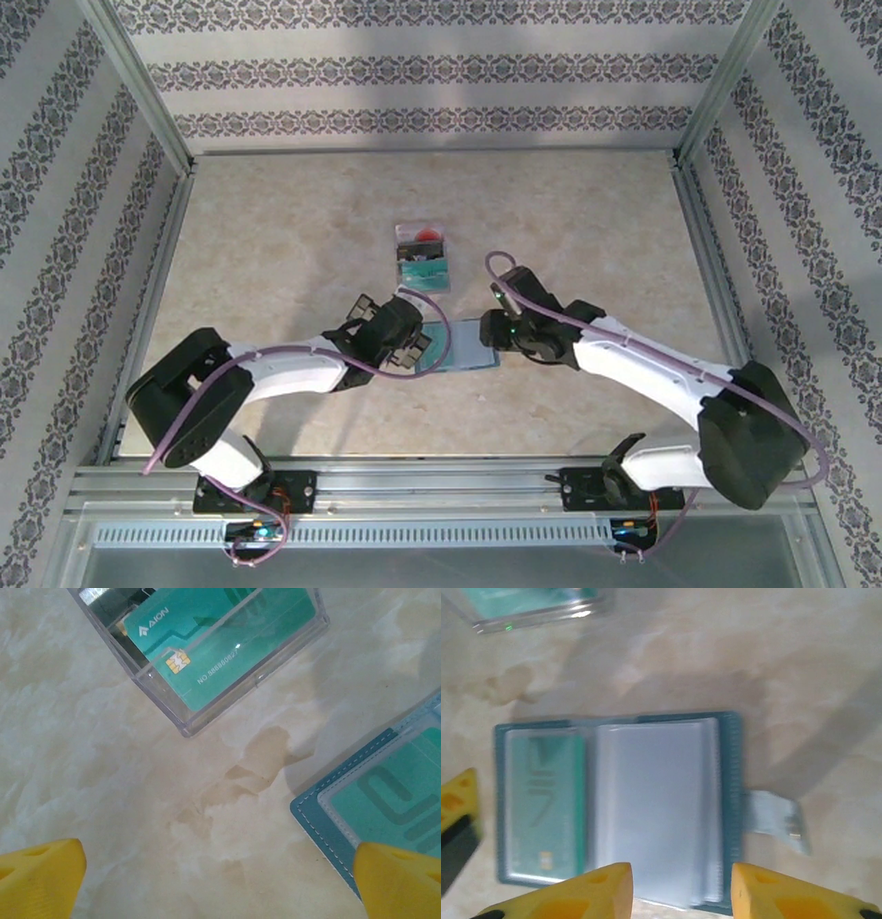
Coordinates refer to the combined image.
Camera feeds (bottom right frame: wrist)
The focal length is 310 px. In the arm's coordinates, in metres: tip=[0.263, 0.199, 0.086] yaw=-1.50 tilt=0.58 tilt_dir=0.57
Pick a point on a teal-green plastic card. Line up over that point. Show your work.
Teal-green plastic card: at (545, 804)
Going straight down, the gripper lands at: (722, 836)
Gap right in the image: about -0.106 m
Gap up in the image: about 0.015 m
Image right, in the arm's axes = (cos(yaw), sin(yaw)) = (cos(-1.50), sin(-1.50)) = (0.071, -0.997)
Image up, in the arm's axes = (-sin(yaw), cos(yaw)) = (0.997, 0.071)
Move = gap right * image right + gap up * image up = -0.106 * (0.071, -0.997) + 0.015 * (0.997, 0.071) = (0.007, 0.107) m
Goal = tip + move = (0.263, 0.199) + (0.007, 0.107) = (0.270, 0.306) m
Distance to move = sqrt(0.007^2 + 0.107^2) = 0.107 m
Lined up before the move (within 0.02 m)? 0.107 >= 0.02, so no
